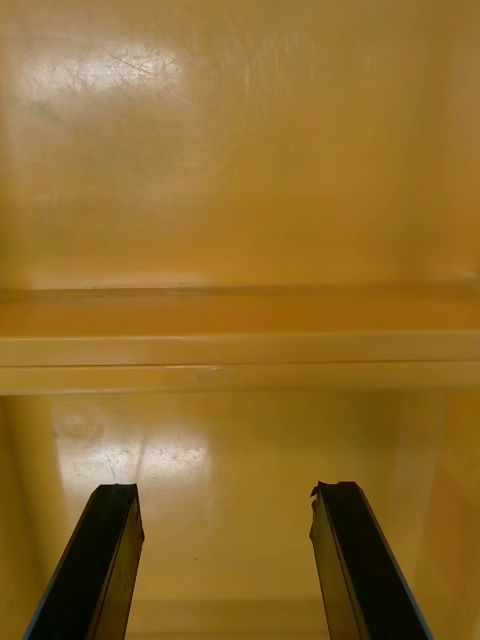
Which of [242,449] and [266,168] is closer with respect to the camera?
[266,168]

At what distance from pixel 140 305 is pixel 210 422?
100 mm

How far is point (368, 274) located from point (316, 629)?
306 mm

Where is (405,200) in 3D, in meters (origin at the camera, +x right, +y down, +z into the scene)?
(0.100, -0.063, 0.223)

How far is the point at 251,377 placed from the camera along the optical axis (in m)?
0.19

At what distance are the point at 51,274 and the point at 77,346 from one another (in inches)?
3.07

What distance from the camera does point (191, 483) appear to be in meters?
0.28

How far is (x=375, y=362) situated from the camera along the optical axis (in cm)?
18.4

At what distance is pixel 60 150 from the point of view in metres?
0.22

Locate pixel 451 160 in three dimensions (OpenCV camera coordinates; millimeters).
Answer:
(123, -83, 216)

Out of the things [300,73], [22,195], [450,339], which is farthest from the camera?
[22,195]

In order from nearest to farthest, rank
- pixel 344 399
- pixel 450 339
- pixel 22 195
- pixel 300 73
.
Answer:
pixel 450 339 < pixel 300 73 < pixel 22 195 < pixel 344 399

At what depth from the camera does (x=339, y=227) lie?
228mm

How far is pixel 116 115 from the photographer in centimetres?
21.0

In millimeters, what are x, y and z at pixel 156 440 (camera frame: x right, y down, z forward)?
(-51, 90, 273)

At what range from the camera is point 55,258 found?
23.4 cm

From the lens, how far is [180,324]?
0.631ft

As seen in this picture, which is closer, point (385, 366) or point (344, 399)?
point (385, 366)

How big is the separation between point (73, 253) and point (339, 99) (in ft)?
0.57

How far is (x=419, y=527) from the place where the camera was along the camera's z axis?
29.6cm

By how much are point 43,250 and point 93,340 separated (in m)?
0.09

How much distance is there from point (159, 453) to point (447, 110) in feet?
0.90

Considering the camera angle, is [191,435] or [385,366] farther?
[191,435]
